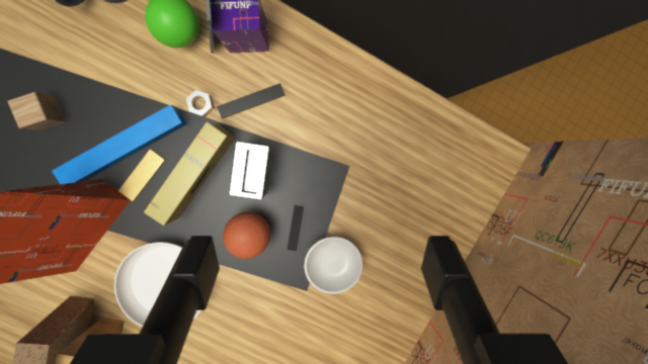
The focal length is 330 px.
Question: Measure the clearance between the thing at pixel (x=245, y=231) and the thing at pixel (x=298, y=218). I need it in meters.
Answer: 0.032

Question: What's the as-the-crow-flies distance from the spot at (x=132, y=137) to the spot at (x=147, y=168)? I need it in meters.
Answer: 0.050

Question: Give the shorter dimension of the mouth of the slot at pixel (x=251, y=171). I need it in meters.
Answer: 0.021

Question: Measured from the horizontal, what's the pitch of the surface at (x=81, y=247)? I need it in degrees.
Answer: 72

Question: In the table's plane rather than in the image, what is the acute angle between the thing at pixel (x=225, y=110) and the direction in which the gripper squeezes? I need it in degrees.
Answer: 21

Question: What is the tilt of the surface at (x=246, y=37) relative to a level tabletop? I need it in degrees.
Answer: 90

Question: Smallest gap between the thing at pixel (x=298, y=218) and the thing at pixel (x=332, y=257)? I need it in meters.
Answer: 0.022

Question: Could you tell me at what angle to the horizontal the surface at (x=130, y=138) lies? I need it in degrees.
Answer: 0

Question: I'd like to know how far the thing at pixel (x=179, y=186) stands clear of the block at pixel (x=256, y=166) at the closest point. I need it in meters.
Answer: 0.017

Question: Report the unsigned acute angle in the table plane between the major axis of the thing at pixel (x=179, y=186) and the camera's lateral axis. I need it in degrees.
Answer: 54

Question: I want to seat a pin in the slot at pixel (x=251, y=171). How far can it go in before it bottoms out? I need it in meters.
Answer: 0.022

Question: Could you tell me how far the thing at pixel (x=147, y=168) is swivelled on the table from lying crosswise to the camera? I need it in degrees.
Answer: 52

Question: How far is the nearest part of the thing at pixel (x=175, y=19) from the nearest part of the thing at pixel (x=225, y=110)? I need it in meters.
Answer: 0.089

